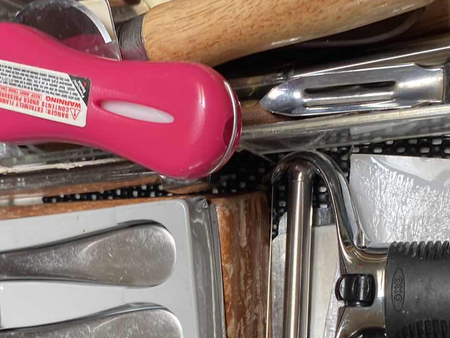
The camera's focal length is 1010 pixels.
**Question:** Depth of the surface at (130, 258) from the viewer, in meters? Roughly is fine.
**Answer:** about 0.34 m

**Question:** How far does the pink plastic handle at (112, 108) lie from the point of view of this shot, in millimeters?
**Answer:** about 302 mm

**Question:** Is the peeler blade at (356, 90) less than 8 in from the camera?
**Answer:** nope

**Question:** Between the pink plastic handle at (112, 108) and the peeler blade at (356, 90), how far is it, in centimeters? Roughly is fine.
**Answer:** about 8 cm

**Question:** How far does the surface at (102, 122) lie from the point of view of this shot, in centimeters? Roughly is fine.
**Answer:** about 30 cm

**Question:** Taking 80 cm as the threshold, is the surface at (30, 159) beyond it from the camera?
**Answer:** nope

